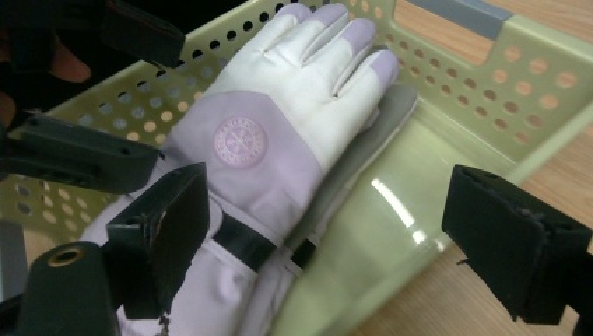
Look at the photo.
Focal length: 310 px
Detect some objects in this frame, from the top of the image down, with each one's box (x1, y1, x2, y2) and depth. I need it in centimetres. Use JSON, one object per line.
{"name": "green plastic basket", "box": [0, 0, 593, 336], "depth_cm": 19.6}
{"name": "white and lavender glove", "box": [161, 4, 397, 336], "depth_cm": 18.2}
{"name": "white and lavender glove", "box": [236, 84, 417, 336], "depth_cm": 17.0}

